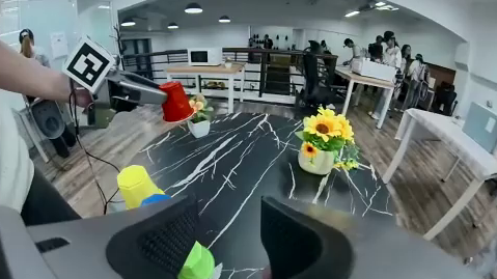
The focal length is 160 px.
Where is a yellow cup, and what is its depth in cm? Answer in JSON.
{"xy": [136, 185], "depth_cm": 20.3}
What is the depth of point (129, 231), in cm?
5.2
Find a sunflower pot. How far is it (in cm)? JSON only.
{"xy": [319, 165], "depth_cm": 39.1}
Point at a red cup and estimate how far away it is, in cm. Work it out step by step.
Position in the image: (177, 109)
Edges: (172, 82), (179, 120)
Apparent span = √((179 − 172)² + (120 − 82)²) = 39 px
Physical span ≈ 8.2 cm
Depth = focal length × physical span ÷ apparent span = 160 × 8.2 ÷ 39 = 33.6 cm
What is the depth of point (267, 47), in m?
4.638
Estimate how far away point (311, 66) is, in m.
1.943
